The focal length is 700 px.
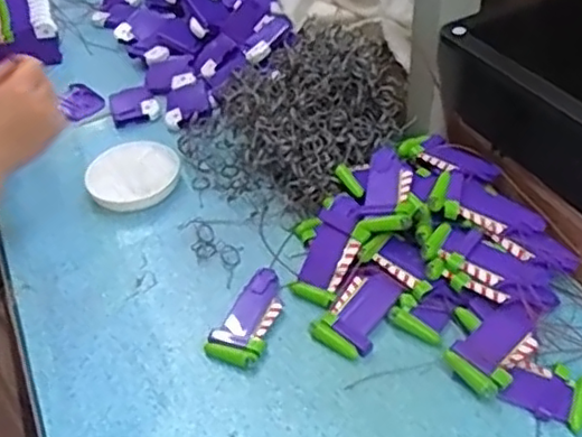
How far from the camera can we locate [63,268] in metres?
0.622

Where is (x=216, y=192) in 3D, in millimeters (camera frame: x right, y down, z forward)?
(-73, -26, 682)

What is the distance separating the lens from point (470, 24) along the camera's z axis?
577mm

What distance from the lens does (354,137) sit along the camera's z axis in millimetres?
652

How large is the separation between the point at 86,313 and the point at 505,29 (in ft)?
1.394

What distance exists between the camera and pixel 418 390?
51.1cm

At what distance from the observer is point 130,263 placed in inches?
24.23

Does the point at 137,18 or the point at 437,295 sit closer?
the point at 437,295

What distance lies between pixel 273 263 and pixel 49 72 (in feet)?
1.498

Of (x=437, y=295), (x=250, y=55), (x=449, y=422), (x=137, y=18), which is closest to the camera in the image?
(x=449, y=422)

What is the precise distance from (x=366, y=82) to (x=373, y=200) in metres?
0.125

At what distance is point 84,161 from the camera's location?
0.709 m

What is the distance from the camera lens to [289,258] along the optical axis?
2.015 ft

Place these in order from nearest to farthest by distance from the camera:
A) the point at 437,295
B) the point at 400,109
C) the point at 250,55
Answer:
the point at 437,295, the point at 400,109, the point at 250,55

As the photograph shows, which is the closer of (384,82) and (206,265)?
(206,265)

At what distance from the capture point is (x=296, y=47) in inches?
26.54

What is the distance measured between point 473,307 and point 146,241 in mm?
295

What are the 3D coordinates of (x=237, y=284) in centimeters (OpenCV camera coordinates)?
(-4.5, 5.5, 58.9)

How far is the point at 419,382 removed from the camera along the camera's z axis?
516 mm

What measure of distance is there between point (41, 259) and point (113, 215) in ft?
0.253

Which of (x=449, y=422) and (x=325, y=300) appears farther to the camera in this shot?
(x=325, y=300)

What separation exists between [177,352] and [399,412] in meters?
0.175

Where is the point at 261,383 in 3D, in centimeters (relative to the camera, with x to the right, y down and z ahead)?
(-2.2, 12.2, 51.9)
